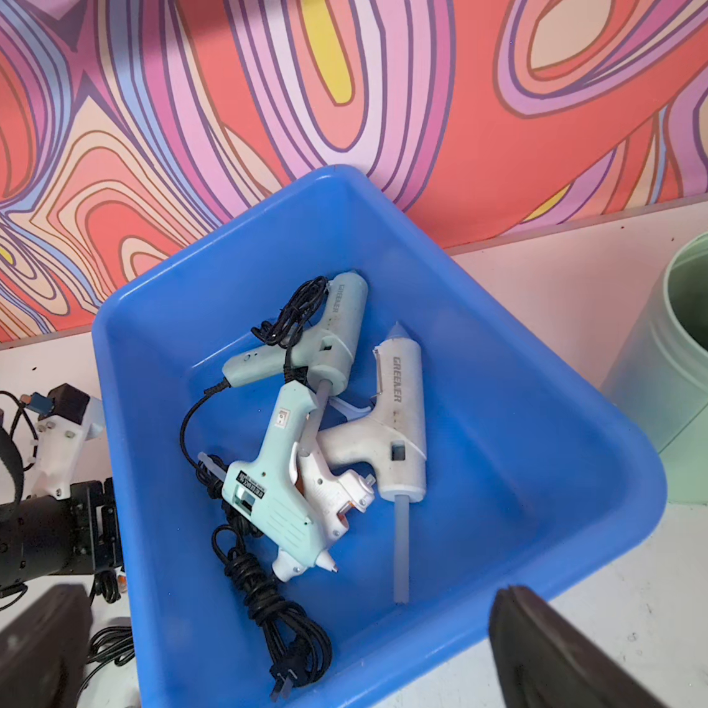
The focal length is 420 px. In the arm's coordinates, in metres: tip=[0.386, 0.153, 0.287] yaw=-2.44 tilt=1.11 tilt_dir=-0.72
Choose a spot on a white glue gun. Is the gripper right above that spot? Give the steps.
White glue gun: at (381, 439)
Where the gripper would land: (384, 658)
Gap right in the image ~ 0.005 m
Gap up in the image ~ 0.154 m
Image right, in the arm's axes = (cos(yaw), sin(yaw)) = (cos(-2.44), sin(-2.44)) = (-0.764, -0.645)
Image up, in the arm's axes = (-sin(yaw), cos(yaw)) = (0.645, -0.764)
Move = gap right * image right + gap up * image up = 0.005 * (-0.764, -0.645) + 0.154 * (0.645, -0.764) = (0.096, -0.121) m
New position = tip + move = (0.386, 0.153) + (0.096, -0.121) = (0.482, 0.032) m
Distance to move = sqrt(0.096**2 + (-0.121)**2) = 0.154 m
Lined up (within 0.02 m)? 0.154 >= 0.02, so no
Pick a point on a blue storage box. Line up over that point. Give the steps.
Blue storage box: at (547, 483)
Where the gripper would land: (384, 658)
Gap right in the image ~ 0.120 m
Gap up in the image ~ 0.103 m
Image right, in the arm's axes = (cos(yaw), sin(yaw)) = (cos(-2.44), sin(-2.44)) = (-0.764, -0.645)
Image up, in the arm's axes = (-sin(yaw), cos(yaw)) = (0.645, -0.764)
Move = gap right * image right + gap up * image up = 0.120 * (-0.764, -0.645) + 0.103 * (0.645, -0.764) = (-0.025, -0.156) m
New position = tip + move = (0.386, 0.153) + (-0.025, -0.156) = (0.361, -0.003) m
Distance to move = sqrt((-0.025)**2 + (-0.156)**2) = 0.158 m
Lined up already (within 0.02 m)? 0.158 >= 0.02, so no
